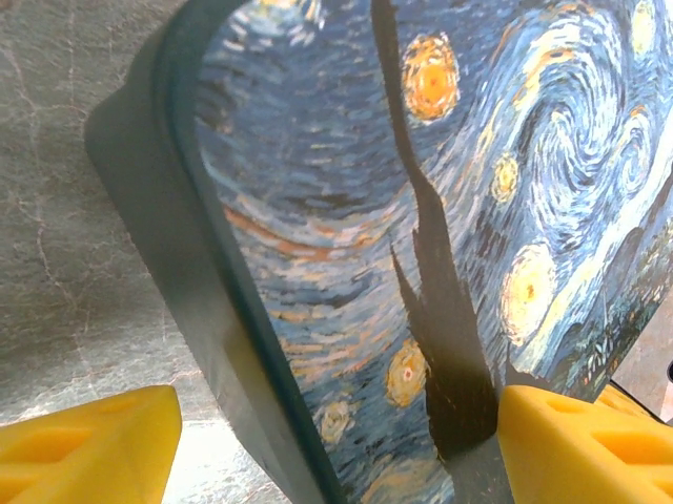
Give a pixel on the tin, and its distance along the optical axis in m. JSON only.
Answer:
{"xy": [347, 210], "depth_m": 0.055}

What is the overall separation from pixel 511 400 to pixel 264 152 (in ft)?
0.24

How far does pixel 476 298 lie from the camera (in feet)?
0.26

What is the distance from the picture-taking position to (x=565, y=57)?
0.08 meters

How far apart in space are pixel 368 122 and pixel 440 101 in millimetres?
16

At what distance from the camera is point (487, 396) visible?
88 millimetres

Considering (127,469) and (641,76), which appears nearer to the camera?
(127,469)

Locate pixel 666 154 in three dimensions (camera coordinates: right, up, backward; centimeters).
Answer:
(10.7, 3.1, -13.1)

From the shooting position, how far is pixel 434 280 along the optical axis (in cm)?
7.0

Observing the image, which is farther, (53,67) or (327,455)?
(53,67)

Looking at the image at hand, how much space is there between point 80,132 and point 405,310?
0.09m

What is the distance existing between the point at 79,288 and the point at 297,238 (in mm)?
79

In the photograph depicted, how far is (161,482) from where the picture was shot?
0.09 metres

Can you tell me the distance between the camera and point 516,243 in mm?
84

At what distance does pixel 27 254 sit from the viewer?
0.314ft

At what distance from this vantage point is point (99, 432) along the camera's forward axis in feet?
0.23

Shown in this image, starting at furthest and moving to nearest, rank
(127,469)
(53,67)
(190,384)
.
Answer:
1. (190,384)
2. (53,67)
3. (127,469)

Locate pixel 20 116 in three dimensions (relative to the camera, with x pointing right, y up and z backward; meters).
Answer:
(-0.069, 0.031, -0.091)
